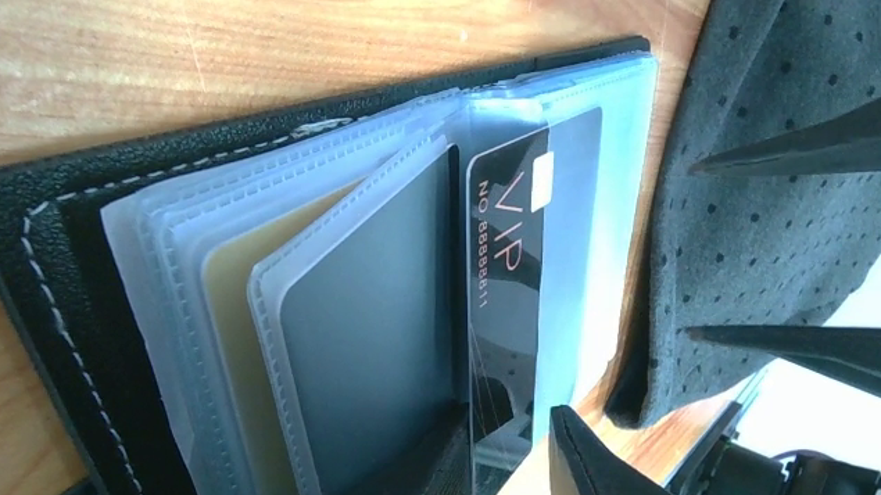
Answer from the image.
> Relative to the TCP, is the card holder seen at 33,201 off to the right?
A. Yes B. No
B
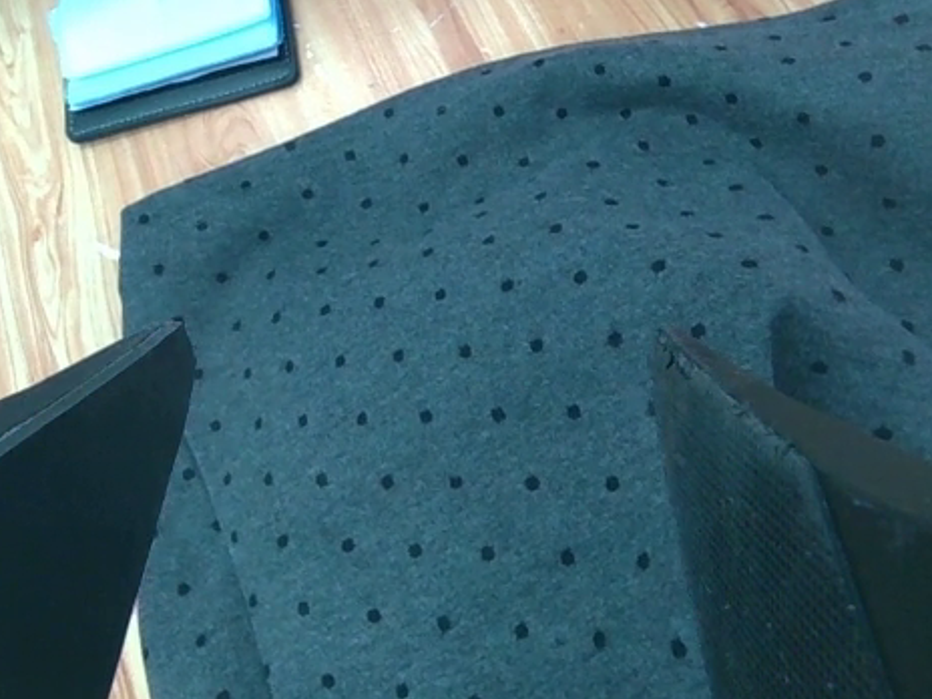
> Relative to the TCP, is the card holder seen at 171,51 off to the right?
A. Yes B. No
B
